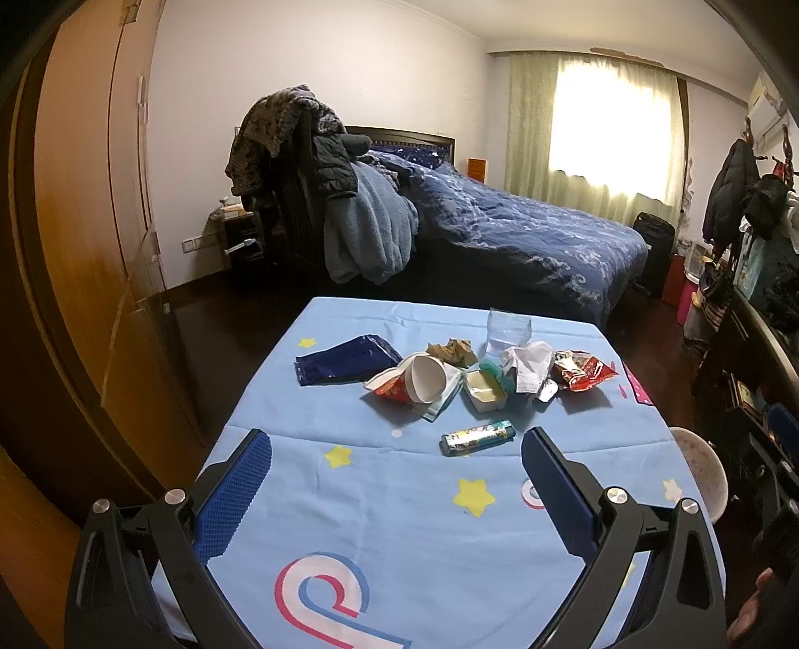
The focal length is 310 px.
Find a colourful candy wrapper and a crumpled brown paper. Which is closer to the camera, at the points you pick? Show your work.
Colourful candy wrapper: at (477, 438), depth ≈ 28.9 cm
Crumpled brown paper: at (452, 351), depth ≈ 39.2 cm
Depths: 28.9 < 39.2
Answer: colourful candy wrapper
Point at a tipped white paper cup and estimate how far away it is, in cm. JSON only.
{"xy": [425, 385], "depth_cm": 32.6}
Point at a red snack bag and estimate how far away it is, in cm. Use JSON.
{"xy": [580, 376], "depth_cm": 34.6}
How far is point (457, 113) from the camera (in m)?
2.563
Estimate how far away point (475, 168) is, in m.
2.957
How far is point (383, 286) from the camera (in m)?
0.992
